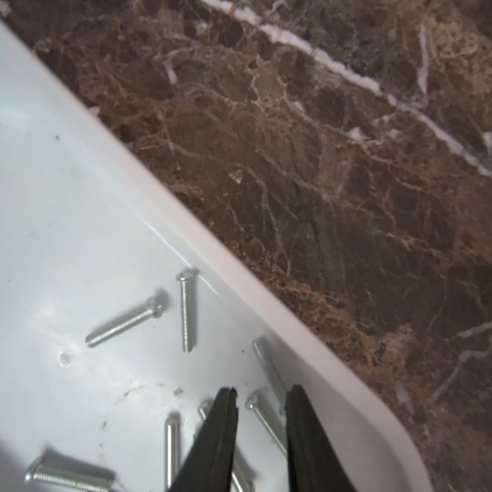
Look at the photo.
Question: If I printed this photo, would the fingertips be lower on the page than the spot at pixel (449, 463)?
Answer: no

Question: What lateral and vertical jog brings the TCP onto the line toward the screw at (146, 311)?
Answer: left 0.050 m, then up 0.009 m

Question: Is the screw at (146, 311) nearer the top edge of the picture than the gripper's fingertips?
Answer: yes

